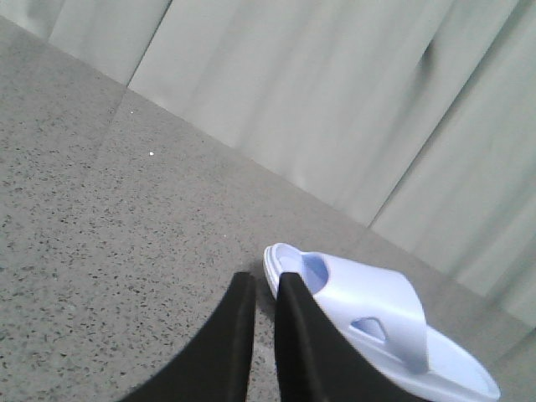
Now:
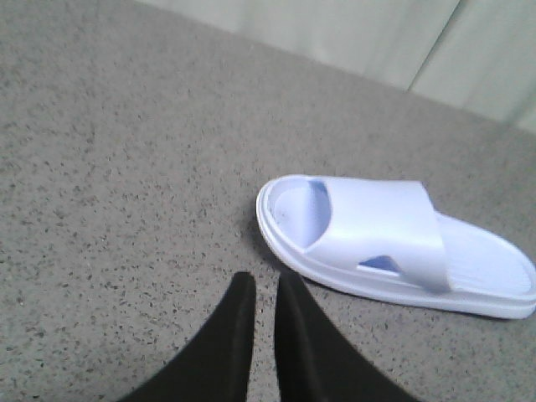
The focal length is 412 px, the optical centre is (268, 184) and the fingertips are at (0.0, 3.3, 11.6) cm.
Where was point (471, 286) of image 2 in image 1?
[443, 374]
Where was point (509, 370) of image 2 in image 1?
out of view
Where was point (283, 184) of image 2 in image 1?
[284, 249]
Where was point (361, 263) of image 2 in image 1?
[353, 323]
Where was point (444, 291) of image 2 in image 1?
[422, 369]
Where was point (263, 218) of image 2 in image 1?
[270, 263]
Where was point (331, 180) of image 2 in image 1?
[326, 255]
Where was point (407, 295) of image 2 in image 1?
[389, 368]
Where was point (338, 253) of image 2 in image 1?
[333, 309]
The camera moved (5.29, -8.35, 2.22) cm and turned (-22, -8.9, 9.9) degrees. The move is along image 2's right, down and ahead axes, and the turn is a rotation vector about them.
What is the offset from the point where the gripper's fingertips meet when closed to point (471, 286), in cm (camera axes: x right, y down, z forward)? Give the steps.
In image 1: (443, 374)
Lens distortion: small
Without the rotation = (443, 374) rotated by (22, 8.9, -9.9) degrees = (523, 175)
Shift in y = 175 - 286 = -111 px
Pixels from centre = 175 - 184 = -9 px
Depth = (focal length × move down - pixels from centre × move ahead) / shift = (412 × (-8.35) - (-9) × 2.22) / (-111) = (-3440.2 - (-19.98)) / (-111) = -3420.22 / (-111) = 30.8 cm
Right of the camera ≈ 15.0 cm
Down from the camera ≈ 7.5 cm
Offset = (right, down, depth) - fingertips = (15.0, 7.5, 30.8) - (0.0, 3.3, 11.6) = (15.0, 4.2, 19.2) cm
Between the fingers? no
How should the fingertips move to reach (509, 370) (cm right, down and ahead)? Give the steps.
In image 1: out of view, so can't triangulate
Estimated depth ≈ 29.5 cm
Right of the camera ≈ 17.1 cm
Down from the camera ≈ 13.2 cm
Offset = (right, down, depth) - fingertips = (17.1, 13.2, 29.5) - (0.0, 3.3, 11.6) = (17.1, 9.9, 17.9) cm
Between the fingers? no
